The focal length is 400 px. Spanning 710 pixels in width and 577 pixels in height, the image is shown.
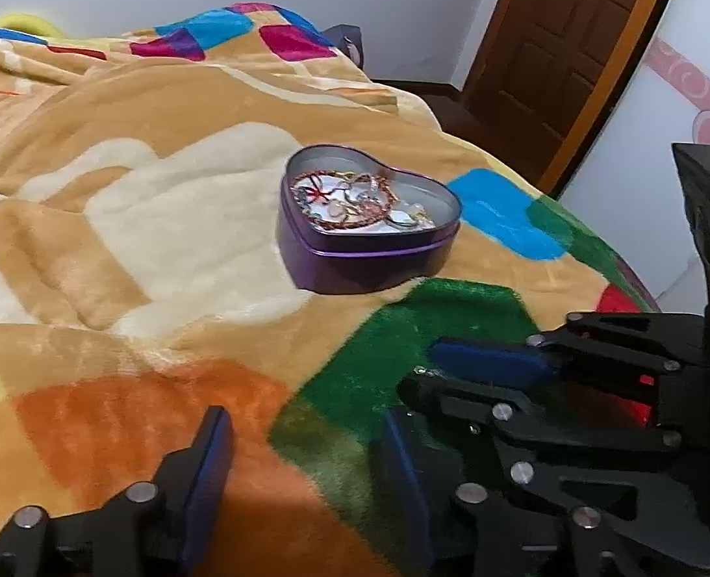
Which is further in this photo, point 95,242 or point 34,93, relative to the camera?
point 34,93

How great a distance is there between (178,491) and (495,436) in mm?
99

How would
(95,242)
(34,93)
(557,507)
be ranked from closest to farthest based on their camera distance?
(557,507) < (95,242) < (34,93)

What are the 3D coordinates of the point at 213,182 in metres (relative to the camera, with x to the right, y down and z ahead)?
(-0.086, -0.066, 0.230)

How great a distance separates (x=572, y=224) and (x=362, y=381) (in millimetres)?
275

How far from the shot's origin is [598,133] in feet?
3.240

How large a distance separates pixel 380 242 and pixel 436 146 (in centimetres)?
18.8

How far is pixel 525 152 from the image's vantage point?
1.846 metres

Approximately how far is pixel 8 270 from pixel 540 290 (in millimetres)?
293

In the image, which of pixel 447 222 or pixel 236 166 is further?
pixel 236 166

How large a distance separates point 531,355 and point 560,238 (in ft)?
0.576

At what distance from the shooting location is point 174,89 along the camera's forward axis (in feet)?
0.829

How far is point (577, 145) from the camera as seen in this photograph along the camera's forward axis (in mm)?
1025

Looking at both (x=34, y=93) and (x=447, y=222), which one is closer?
(x=447, y=222)

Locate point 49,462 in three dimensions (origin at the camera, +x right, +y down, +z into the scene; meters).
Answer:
(-0.086, 0.049, 0.081)

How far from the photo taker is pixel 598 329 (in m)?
0.153

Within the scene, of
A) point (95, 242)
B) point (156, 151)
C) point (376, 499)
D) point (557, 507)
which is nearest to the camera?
point (557, 507)

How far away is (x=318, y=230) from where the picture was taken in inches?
6.66

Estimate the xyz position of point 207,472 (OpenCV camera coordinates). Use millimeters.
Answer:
(-35, 45, 86)

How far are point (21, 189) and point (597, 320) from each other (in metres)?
0.326

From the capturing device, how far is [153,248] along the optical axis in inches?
7.19

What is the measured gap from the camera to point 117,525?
0.057m

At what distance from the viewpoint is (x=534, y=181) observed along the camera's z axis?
1700 mm
